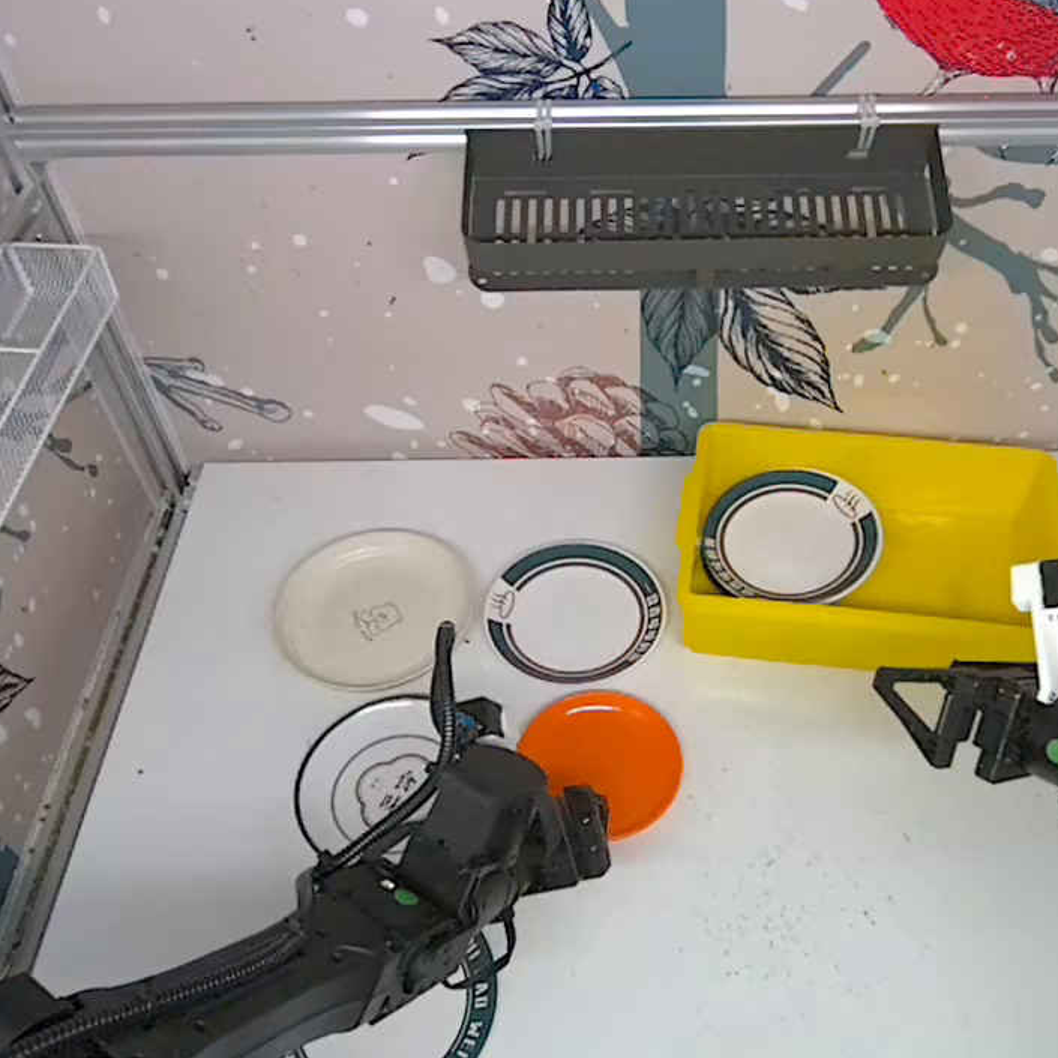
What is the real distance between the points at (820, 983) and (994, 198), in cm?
74.2
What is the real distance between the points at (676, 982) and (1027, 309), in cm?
76.8
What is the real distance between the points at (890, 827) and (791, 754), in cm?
11.0
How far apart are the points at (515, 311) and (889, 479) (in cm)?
43.5
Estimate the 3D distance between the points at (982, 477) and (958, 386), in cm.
12.4
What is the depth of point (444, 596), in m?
1.132
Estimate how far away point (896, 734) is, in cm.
101.9
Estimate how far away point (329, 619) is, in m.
1.110
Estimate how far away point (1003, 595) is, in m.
0.714
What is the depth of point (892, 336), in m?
1.184
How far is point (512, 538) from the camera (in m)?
1.172
